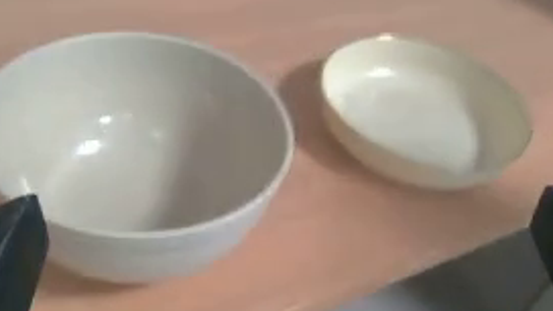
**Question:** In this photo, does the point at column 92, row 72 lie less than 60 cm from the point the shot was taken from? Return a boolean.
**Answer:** true

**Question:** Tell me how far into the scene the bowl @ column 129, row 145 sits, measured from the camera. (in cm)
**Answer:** 36.5 cm

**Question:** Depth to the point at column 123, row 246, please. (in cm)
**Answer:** 26.8 cm

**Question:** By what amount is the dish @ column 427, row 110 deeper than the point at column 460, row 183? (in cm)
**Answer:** 6.6 cm

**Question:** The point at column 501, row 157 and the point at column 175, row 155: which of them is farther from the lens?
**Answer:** the point at column 501, row 157

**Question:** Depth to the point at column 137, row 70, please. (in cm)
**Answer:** 37.1 cm

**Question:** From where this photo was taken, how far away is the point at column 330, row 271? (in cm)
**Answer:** 34.8 cm

